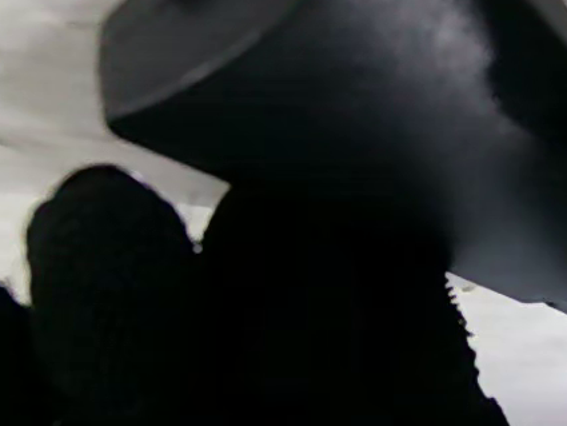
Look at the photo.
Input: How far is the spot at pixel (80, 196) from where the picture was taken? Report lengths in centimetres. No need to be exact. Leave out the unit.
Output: 9
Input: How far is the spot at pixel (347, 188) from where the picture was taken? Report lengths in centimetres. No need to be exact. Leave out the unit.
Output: 9
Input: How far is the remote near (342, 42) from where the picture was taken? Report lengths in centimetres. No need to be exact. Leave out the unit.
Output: 7
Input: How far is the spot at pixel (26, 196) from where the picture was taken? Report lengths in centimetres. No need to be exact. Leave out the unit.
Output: 11
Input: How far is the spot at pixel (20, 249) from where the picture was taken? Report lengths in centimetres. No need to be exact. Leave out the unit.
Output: 13
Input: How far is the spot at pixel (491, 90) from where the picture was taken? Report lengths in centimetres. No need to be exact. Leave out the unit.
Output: 7
